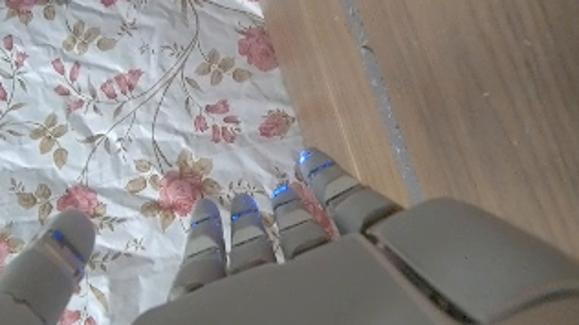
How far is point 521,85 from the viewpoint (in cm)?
16.9

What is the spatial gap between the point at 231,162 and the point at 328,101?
167 mm

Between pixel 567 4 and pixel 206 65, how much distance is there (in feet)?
1.45

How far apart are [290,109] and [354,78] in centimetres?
22.7

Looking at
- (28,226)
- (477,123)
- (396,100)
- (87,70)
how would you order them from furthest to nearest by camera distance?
(87,70) → (28,226) → (396,100) → (477,123)

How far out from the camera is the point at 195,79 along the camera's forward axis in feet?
1.72

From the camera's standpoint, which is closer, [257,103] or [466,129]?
[466,129]

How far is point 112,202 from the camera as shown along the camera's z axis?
0.48 m

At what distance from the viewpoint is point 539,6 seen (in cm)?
15.2

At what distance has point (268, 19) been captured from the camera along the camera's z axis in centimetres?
53.1

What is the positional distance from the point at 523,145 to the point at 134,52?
0.47 m

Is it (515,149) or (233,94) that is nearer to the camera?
(515,149)

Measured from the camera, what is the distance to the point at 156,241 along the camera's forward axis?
0.47 metres

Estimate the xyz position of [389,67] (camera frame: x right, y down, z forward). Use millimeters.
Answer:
(59, -53, 264)

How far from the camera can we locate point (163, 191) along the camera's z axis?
486 millimetres

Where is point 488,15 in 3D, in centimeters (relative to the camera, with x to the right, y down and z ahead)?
(7.6, -5.3, 17.5)

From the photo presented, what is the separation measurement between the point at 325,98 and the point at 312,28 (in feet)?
0.20

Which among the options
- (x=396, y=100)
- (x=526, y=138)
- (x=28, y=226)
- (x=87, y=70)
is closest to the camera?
(x=526, y=138)

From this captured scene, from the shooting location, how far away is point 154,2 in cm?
53.9

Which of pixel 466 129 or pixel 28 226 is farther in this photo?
pixel 28 226

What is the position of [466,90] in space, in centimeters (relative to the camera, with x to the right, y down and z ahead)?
(7.9, -3.0, 20.1)

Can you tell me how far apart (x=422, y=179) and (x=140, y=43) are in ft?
1.34

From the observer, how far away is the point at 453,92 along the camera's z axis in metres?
0.21
